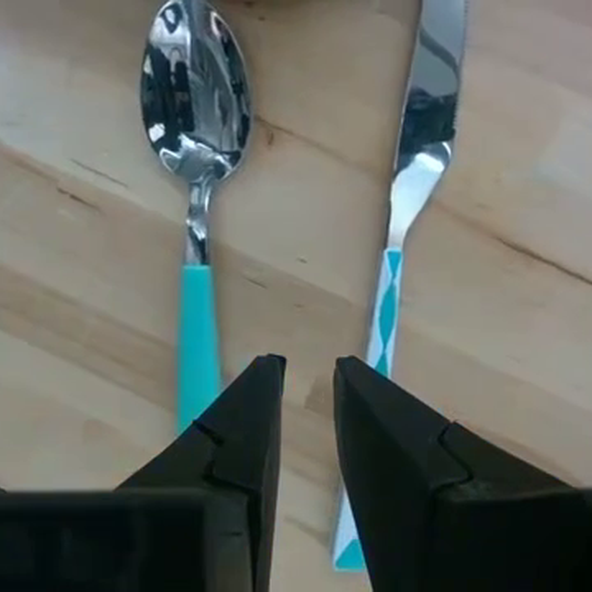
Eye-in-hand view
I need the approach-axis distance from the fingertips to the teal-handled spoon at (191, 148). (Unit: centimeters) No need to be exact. 9 centimeters
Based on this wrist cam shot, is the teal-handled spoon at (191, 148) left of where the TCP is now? yes
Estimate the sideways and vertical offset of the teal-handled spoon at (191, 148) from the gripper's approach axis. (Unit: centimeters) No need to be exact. 4 centimeters to the left / 4 centimeters up
